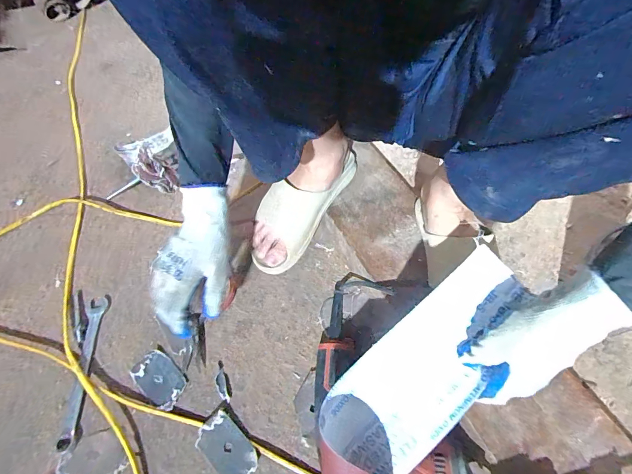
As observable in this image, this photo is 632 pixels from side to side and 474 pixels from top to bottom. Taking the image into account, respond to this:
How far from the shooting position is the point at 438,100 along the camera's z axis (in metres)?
0.334

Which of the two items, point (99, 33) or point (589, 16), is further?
point (99, 33)

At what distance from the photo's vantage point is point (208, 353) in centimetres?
45.9

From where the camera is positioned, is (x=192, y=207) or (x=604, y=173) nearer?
(x=604, y=173)

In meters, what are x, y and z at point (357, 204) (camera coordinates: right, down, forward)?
(0.064, -0.049, 0.532)

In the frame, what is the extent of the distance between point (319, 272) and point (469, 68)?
342 mm

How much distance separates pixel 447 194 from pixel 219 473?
0.415 m

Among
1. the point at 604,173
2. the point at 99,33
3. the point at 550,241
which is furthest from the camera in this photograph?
the point at 99,33

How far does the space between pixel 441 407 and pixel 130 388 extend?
368mm

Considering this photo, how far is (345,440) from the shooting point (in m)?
0.348

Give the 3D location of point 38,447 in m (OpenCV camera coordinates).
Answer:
(-0.313, 0.238, 0.389)

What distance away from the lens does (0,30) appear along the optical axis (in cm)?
82.5

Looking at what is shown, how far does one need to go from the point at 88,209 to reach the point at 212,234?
30.1 cm

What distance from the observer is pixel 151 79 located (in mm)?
758

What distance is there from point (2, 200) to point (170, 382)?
43.6 centimetres

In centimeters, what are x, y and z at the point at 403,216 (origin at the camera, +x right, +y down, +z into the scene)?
(13.2, -3.0, 52.3)

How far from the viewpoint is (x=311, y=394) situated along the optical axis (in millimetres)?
432

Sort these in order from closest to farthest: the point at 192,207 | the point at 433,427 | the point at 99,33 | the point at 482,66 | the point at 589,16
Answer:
the point at 589,16 → the point at 482,66 → the point at 433,427 → the point at 192,207 → the point at 99,33

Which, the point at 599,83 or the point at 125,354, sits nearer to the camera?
the point at 599,83

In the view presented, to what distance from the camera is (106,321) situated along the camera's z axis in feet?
1.555

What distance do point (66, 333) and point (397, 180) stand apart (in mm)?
517

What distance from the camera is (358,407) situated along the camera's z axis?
35.7 centimetres

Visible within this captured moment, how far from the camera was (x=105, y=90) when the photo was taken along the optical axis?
0.735 m
